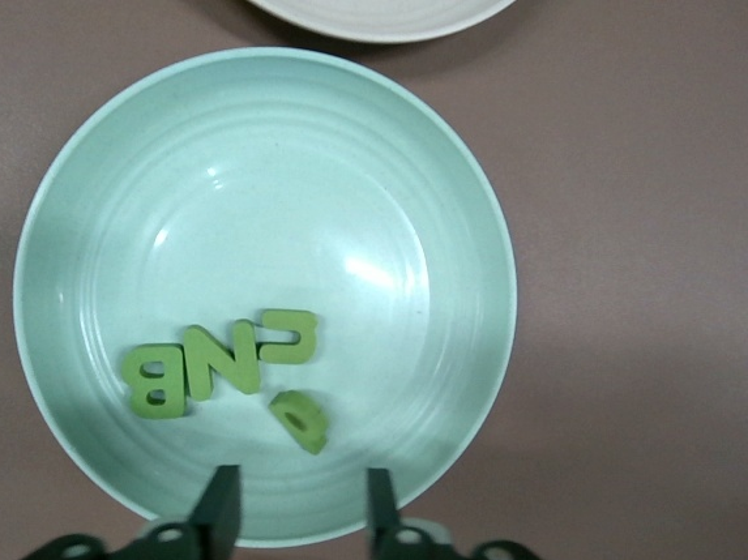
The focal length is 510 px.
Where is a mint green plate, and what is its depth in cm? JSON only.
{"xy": [264, 155], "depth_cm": 21.1}
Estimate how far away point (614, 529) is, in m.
0.269
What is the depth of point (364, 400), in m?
0.231
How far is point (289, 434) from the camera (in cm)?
22.5
